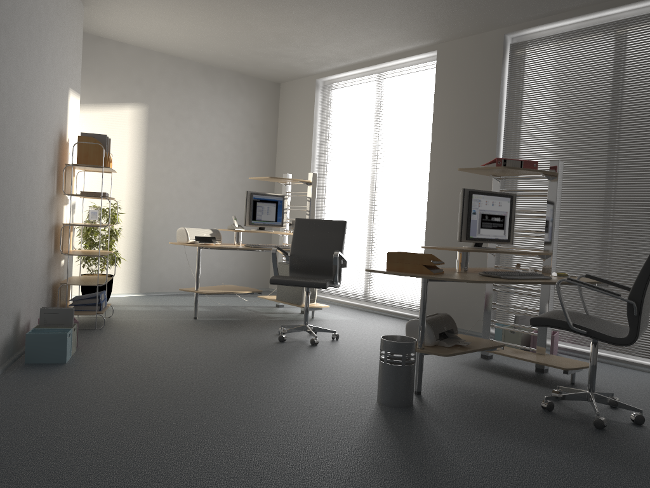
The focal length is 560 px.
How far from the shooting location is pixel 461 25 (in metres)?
5.42

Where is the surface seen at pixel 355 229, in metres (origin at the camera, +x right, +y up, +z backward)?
(0.37, 0.19, -7.00)

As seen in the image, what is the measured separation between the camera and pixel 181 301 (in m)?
6.62

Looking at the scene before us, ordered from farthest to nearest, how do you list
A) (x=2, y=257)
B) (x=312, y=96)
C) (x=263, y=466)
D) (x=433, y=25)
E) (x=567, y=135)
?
(x=312, y=96)
(x=433, y=25)
(x=567, y=135)
(x=2, y=257)
(x=263, y=466)

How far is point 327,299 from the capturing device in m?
7.25

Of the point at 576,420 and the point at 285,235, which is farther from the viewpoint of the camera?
the point at 285,235

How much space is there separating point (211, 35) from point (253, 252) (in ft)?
9.91

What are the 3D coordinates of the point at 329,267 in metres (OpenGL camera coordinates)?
(0.04, -0.21, -5.01)

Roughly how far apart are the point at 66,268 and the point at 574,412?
444cm

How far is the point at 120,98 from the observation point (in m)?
6.62

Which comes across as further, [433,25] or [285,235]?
[285,235]

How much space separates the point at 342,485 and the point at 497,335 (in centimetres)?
319

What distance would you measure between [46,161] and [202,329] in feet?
6.19

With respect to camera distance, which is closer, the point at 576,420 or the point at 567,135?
the point at 576,420

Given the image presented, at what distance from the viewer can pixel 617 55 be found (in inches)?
185

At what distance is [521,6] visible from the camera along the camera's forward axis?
490 cm

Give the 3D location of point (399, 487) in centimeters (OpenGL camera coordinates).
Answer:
(29, -94, -218)

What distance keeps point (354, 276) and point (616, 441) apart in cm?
435

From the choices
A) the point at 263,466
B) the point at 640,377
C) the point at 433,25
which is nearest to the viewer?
the point at 263,466

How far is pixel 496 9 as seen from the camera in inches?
196

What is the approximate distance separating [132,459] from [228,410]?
710mm

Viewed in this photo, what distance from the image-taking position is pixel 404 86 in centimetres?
659

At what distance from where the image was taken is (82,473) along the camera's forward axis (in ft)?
7.01
